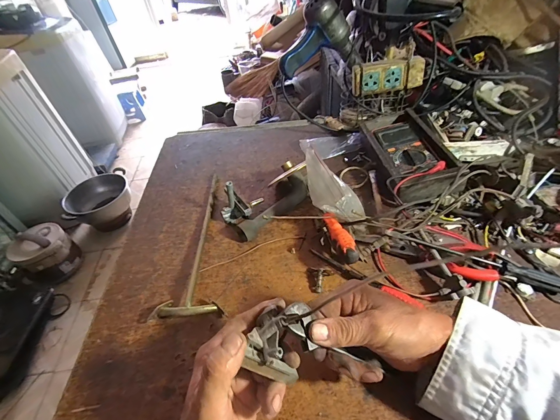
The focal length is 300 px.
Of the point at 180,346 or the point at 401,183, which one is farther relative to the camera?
the point at 401,183

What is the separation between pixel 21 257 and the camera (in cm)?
129.2

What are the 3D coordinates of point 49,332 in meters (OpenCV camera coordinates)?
(-0.949, 0.505, 1.227)

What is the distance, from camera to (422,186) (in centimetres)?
46.3

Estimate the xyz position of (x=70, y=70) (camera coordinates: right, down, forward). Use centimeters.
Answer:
(-133.5, -88.7, 189.1)

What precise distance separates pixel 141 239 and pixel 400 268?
395mm

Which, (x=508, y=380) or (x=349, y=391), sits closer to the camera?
(x=508, y=380)

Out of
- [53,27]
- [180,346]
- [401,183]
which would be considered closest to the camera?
[180,346]

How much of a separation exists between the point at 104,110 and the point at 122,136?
10.32 inches

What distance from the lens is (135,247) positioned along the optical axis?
46.3 cm

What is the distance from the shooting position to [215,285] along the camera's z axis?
407 millimetres

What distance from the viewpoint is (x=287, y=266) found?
42.4 cm

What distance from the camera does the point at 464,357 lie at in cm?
25.5

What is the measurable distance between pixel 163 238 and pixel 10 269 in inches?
53.08

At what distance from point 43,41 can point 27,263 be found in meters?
1.32

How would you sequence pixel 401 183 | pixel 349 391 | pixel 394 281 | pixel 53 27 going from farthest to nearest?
pixel 53 27, pixel 401 183, pixel 394 281, pixel 349 391

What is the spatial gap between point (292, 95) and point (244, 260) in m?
1.79

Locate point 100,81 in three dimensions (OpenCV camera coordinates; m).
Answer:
(-1.435, -1.027, 2.382)

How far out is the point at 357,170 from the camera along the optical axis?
567 mm

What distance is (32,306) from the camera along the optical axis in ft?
4.01

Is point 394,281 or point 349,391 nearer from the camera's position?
point 349,391

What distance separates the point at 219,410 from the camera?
0.23 m

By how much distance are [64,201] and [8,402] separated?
0.89m
